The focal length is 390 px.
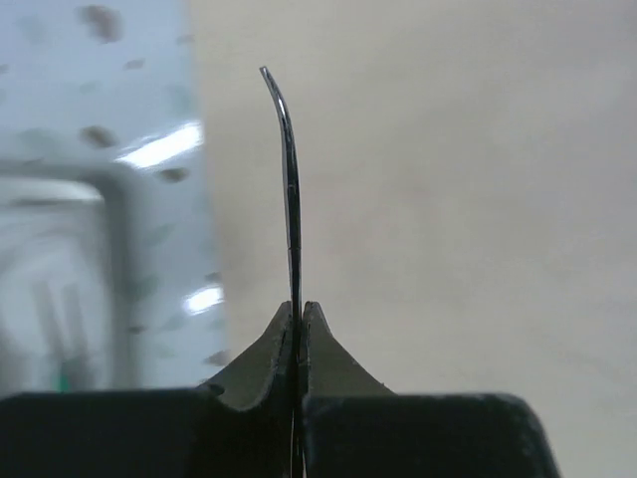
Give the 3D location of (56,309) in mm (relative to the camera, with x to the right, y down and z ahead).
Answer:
(-135, 34, 193)

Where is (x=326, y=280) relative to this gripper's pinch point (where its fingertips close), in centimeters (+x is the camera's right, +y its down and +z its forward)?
(0.9, -0.3, 6.6)

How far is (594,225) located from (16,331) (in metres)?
0.316

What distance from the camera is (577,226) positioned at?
0.705ft

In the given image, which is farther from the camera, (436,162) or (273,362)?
(436,162)

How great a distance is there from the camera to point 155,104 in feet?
0.598

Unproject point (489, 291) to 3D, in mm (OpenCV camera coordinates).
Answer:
(95, 28, 223)

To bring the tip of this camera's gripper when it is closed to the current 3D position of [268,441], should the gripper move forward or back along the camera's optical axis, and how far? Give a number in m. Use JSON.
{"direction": "back", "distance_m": 0.097}

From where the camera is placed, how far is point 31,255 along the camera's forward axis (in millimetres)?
181

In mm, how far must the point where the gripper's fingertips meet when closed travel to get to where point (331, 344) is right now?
48

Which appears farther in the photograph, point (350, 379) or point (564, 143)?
point (564, 143)

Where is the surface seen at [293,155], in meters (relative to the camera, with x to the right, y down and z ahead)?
(-0.016, -0.043, 0.192)

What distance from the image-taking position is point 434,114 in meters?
0.191

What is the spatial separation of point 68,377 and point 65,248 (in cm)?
8.3

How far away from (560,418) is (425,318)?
0.424ft

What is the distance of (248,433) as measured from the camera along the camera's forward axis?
46 millimetres

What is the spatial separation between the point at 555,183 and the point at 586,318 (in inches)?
3.55

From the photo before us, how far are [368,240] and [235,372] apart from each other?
13.6 cm

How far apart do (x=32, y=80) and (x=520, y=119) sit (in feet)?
0.766

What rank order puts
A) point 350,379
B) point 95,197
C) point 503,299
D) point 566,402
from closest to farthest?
point 350,379, point 95,197, point 503,299, point 566,402

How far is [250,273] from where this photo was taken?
21.0cm

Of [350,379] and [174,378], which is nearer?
[350,379]

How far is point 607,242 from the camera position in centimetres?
21.9

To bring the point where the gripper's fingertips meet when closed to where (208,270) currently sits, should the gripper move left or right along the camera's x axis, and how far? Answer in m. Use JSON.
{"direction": "left", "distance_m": 0.055}

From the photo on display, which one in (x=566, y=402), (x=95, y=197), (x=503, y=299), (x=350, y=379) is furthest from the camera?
(x=566, y=402)

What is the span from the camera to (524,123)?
0.640 feet

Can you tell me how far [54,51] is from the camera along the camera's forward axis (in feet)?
0.567
